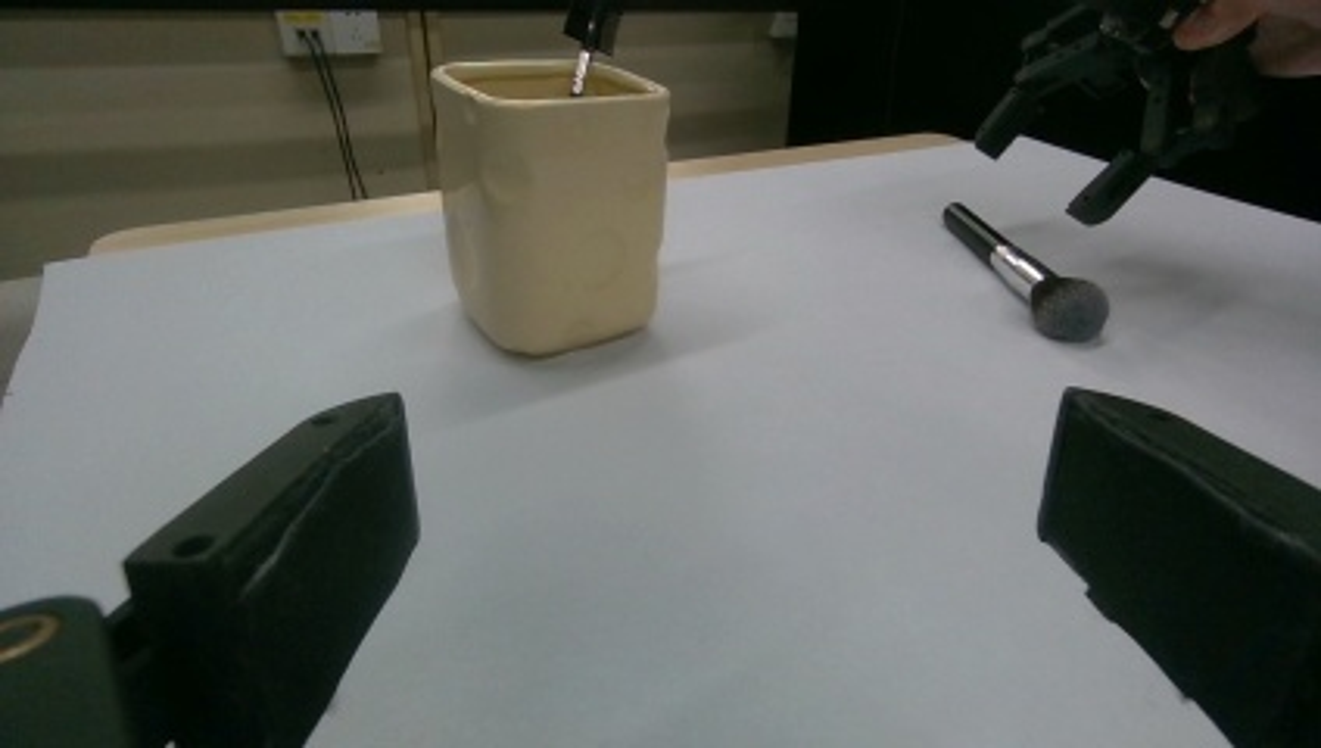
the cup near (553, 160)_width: 94 mm.
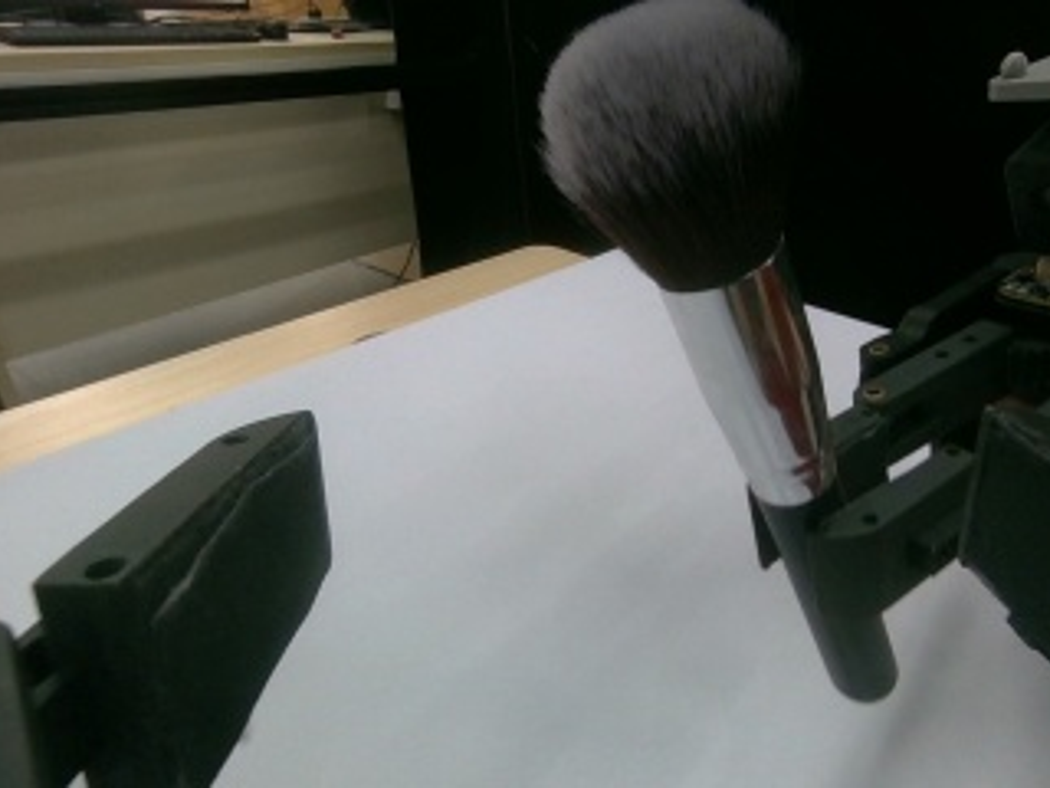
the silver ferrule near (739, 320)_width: 19 mm.
